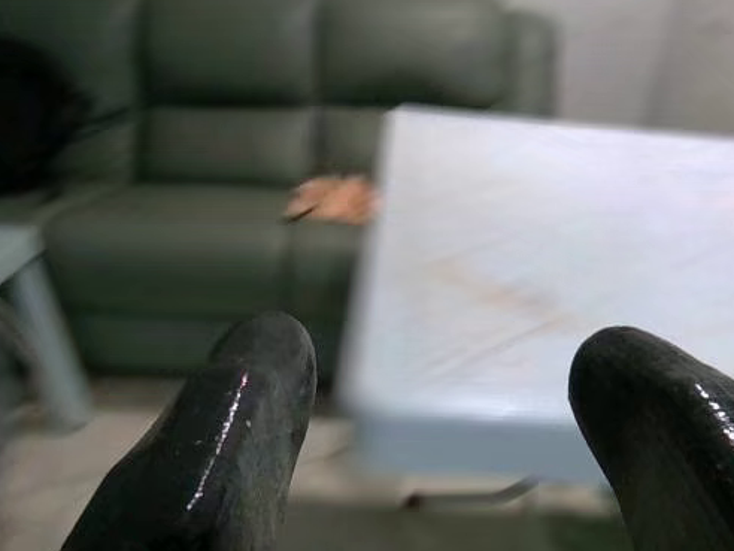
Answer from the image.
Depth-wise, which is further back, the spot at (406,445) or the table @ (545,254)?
the table @ (545,254)
